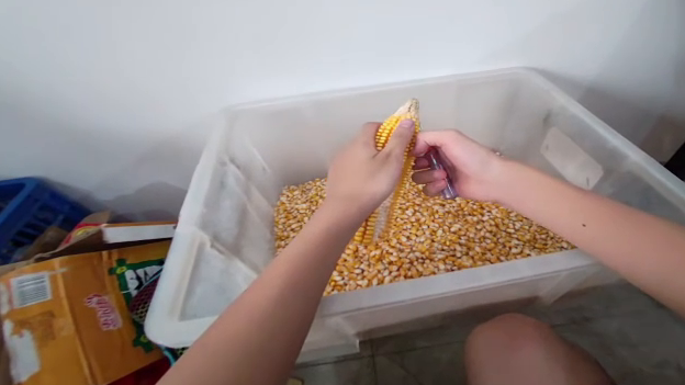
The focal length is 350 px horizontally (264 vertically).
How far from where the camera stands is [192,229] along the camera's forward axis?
0.384 m

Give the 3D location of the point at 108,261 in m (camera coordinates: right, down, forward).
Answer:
(-0.345, 0.123, 0.630)

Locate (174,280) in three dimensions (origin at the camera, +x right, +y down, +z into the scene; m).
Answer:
(-0.138, 0.091, 0.352)

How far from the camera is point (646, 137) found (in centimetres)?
73.6

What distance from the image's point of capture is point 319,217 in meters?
0.292

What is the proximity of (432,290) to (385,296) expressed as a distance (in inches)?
1.45

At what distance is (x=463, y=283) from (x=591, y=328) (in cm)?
65.2

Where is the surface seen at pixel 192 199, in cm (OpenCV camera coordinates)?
(-15.7, 0.5, 41.2)

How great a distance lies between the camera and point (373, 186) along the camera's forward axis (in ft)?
0.996

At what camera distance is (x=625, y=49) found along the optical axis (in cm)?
54.1

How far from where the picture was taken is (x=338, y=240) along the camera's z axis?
0.966 ft

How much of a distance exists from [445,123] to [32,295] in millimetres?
645

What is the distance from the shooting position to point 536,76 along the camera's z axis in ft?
1.464

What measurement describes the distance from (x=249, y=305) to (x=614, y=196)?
413 mm

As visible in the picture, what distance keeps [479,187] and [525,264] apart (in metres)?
0.088

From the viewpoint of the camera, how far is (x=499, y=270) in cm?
29.8

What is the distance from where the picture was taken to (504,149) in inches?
26.14
